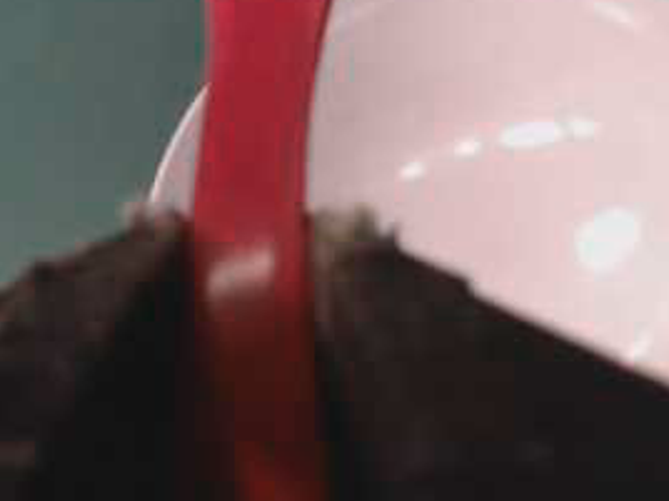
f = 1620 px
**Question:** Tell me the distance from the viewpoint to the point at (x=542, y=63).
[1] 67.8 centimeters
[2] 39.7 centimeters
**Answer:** [2] 39.7 centimeters

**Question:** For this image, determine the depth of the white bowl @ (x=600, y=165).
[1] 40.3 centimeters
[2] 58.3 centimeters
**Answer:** [1] 40.3 centimeters

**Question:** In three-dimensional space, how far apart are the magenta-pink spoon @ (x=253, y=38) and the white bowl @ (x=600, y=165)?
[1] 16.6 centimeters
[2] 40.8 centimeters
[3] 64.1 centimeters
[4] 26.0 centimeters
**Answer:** [4] 26.0 centimeters

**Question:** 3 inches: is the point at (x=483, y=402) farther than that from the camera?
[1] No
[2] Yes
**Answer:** [2] Yes

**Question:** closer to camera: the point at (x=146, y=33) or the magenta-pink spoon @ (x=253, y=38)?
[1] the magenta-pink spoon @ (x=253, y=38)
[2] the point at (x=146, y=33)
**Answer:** [1] the magenta-pink spoon @ (x=253, y=38)

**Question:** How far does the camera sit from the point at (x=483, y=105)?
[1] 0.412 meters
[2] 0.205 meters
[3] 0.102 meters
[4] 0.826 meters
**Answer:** [1] 0.412 meters

